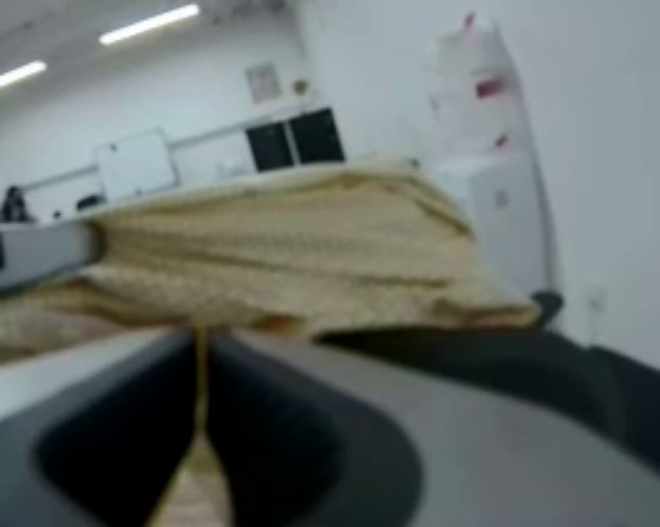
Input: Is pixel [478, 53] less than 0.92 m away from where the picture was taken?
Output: No
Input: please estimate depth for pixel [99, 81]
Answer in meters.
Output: 4.30 m
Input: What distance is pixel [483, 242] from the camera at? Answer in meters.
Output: 1.43 m
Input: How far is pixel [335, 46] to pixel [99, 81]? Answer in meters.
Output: 3.54 m
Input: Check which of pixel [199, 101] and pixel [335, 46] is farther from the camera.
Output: Pixel [199, 101]
